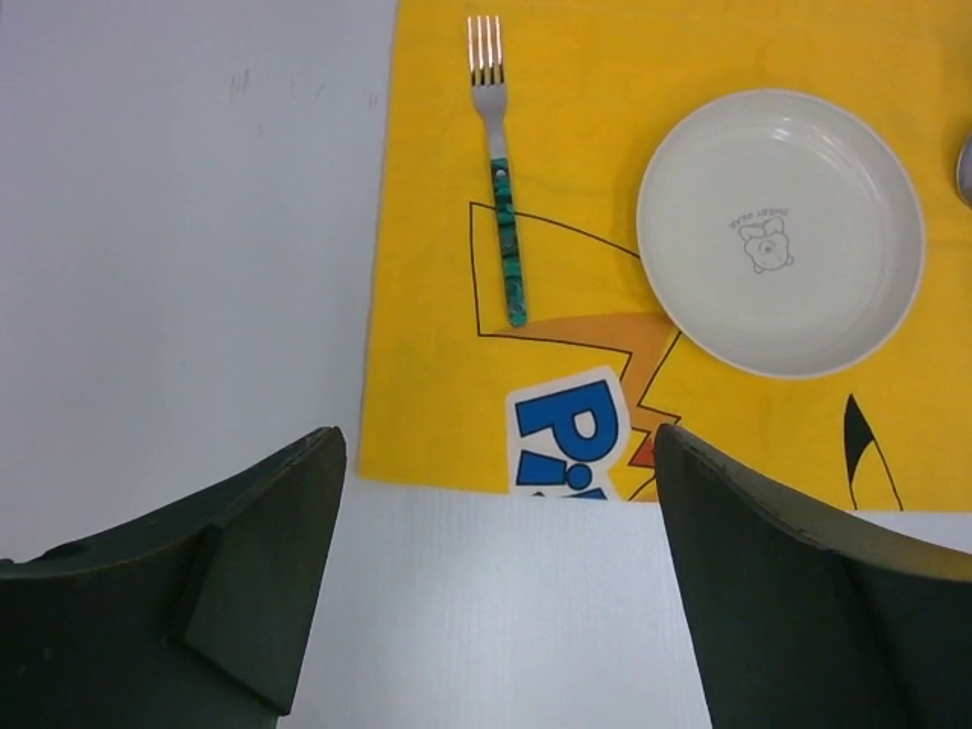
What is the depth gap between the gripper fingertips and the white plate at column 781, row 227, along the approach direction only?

Approximately 26.1 cm

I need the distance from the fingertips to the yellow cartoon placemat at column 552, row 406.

Approximately 24.9 cm

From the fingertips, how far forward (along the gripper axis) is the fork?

Approximately 34.3 cm

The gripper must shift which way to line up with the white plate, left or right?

Right

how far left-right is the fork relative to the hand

Left 0.8 cm

